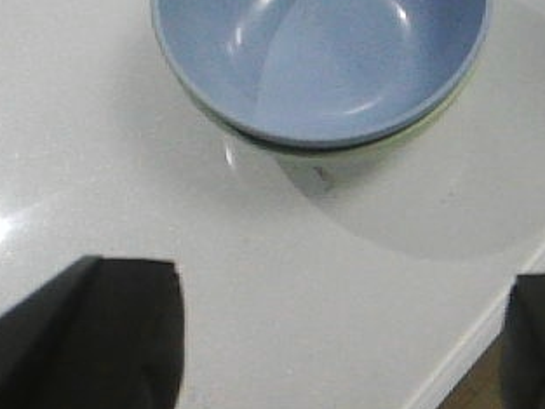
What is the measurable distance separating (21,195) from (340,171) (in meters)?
0.145

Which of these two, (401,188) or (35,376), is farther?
(401,188)

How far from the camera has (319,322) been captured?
36.1 cm

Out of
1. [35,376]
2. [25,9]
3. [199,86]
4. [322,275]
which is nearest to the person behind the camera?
[35,376]

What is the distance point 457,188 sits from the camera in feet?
1.210

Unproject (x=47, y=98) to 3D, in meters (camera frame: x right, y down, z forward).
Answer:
(-0.107, -0.051, 0.417)

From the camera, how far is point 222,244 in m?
0.379

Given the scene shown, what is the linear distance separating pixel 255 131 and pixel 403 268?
0.096m

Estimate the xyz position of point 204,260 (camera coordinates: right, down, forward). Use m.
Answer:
(-0.029, 0.024, 0.378)

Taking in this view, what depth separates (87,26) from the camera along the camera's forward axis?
1.403 ft

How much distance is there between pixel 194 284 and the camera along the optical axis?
14.77 inches

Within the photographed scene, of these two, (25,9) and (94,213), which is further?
(25,9)

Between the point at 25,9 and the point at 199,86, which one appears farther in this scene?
the point at 25,9

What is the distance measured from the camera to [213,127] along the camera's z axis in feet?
1.306

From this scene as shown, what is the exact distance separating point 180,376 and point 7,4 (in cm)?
36.7

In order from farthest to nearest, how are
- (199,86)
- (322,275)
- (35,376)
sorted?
(322,275) > (199,86) > (35,376)

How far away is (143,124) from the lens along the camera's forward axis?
0.405 meters

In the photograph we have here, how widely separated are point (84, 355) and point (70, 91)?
33.5 cm

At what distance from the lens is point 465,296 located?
35.4 centimetres

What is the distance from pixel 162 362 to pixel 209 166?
289 millimetres

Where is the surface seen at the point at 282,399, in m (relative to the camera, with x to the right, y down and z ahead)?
(0.005, 0.078, 0.354)

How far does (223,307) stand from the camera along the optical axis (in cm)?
37.0
